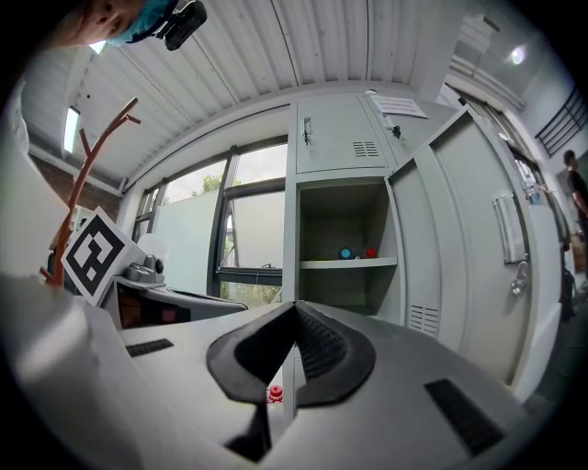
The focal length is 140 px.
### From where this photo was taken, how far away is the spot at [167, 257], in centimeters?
147.5 cm.

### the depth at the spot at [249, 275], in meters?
1.088 m.

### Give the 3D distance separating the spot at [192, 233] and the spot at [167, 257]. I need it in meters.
0.601 m.

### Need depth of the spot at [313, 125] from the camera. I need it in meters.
0.415 m.

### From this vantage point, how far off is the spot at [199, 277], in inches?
49.9 in.

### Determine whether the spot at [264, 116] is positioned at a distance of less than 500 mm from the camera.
No.

